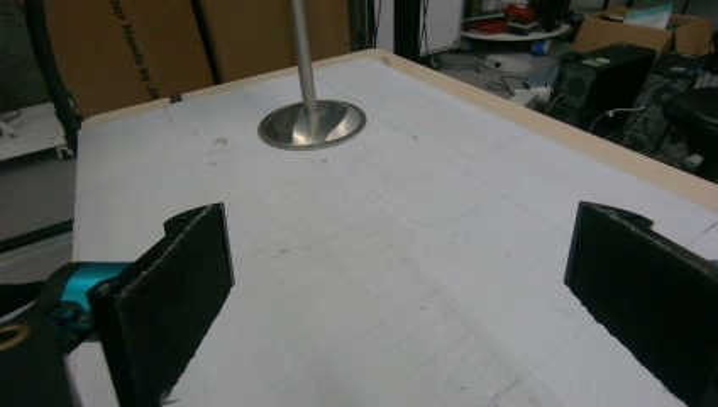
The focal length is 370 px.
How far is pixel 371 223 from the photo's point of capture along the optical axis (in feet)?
1.106

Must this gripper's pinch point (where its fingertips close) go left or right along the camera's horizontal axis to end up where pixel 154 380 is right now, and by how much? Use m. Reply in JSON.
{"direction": "left", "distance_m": 0.043}

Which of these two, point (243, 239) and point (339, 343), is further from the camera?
point (243, 239)

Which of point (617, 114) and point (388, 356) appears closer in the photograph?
point (388, 356)

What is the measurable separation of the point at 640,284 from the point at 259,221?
0.315m

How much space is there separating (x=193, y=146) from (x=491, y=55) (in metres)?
3.201

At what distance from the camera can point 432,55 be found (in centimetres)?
315.1

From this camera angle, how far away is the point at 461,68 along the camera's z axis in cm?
288.9

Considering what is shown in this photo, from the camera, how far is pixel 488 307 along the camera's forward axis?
25.9 cm

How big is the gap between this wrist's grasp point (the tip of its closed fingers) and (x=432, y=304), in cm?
17.1

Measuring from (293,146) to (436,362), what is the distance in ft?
1.014

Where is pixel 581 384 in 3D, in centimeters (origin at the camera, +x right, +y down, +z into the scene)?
(13.1, 10.6, 21.4)

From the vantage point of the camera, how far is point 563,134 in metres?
0.457

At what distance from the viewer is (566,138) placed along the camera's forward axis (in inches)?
17.66

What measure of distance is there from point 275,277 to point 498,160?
0.274 m

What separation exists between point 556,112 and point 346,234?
1.809 metres

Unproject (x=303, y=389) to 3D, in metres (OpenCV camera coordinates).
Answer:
(-0.033, 0.112, 0.220)

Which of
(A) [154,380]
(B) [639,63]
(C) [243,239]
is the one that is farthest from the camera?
(B) [639,63]

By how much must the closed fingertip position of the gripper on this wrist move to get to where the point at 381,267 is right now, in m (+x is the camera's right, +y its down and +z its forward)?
(0.010, 0.044, 0.182)

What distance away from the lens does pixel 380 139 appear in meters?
0.461

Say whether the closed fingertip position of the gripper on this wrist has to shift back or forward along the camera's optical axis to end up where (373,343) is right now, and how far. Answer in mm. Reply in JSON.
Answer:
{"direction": "forward", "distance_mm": 129}

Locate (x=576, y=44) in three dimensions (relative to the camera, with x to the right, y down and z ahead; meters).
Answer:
(1.654, -1.197, 2.770)

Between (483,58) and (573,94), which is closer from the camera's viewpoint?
(573,94)

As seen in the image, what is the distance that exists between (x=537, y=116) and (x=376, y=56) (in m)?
0.391

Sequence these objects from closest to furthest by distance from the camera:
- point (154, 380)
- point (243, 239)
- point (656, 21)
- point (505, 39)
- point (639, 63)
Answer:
point (154, 380) → point (243, 239) → point (639, 63) → point (656, 21) → point (505, 39)

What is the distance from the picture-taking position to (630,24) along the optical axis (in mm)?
2442

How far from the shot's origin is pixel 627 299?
7.1 cm
